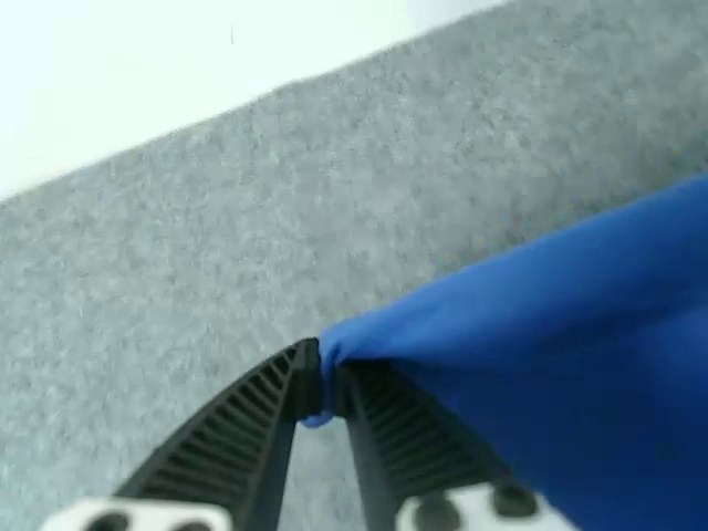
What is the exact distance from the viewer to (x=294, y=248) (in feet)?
1.051

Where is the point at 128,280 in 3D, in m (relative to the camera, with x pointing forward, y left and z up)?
(0.365, 0.162, -0.010)

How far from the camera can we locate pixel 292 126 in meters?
0.357

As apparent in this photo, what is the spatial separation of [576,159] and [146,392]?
294 mm

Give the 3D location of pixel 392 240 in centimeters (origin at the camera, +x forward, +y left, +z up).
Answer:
(29.6, -2.4, 1.6)

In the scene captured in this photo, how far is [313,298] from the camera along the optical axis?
30.2cm

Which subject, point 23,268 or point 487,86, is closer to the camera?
point 487,86

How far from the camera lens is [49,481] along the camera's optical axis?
1.074 ft

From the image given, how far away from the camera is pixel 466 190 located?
0.289 m

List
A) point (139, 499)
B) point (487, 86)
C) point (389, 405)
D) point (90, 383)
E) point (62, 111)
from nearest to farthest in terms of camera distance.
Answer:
1. point (139, 499)
2. point (389, 405)
3. point (487, 86)
4. point (90, 383)
5. point (62, 111)

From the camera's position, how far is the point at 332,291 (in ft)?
0.983

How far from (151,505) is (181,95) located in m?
0.362

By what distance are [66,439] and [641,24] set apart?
43.9 centimetres

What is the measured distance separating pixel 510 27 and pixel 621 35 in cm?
6.5

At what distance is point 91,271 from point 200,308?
113mm

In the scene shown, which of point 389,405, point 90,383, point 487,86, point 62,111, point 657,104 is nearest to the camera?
point 389,405

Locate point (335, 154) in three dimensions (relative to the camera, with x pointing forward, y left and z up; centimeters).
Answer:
(33.5, 1.1, 7.5)

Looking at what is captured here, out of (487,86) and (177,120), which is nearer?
(487,86)

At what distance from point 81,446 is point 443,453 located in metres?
0.316

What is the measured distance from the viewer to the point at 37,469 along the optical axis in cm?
33.4

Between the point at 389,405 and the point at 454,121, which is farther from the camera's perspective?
the point at 454,121

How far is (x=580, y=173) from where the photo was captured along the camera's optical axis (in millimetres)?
268

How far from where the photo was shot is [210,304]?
329mm
